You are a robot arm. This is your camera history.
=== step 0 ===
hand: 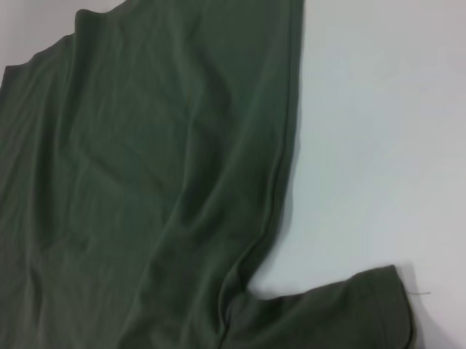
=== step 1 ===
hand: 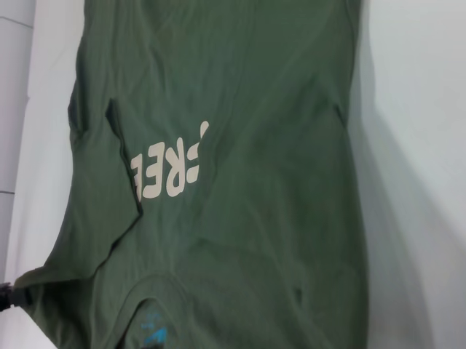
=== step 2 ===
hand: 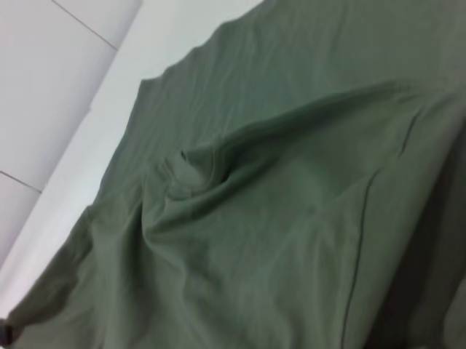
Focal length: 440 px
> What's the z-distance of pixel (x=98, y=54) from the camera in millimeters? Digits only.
1078
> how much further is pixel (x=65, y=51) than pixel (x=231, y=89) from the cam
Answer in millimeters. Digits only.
536
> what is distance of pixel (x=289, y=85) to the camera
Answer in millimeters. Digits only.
408
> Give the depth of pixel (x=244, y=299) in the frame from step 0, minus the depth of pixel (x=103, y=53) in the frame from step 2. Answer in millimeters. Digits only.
-832
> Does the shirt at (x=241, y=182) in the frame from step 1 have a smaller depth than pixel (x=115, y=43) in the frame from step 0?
Yes.
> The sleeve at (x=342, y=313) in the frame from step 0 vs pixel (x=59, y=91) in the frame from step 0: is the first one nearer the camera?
Yes.
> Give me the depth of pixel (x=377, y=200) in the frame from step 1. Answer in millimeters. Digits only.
229
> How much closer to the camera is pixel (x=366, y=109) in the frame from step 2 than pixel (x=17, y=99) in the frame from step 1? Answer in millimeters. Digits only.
695
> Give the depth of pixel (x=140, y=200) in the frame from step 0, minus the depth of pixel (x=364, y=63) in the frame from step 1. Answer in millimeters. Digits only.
111
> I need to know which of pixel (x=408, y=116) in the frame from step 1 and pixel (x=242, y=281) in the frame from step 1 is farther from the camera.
pixel (x=242, y=281) in the frame from step 1
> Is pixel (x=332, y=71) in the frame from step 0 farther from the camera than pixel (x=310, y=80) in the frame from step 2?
No.
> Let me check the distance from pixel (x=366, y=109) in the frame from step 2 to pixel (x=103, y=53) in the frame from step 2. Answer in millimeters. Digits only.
913
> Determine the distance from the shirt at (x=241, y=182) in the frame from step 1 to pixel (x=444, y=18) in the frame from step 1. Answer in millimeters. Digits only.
149
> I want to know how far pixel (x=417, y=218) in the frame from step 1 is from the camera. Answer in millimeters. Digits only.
211
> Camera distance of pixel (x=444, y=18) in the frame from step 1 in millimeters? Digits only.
215
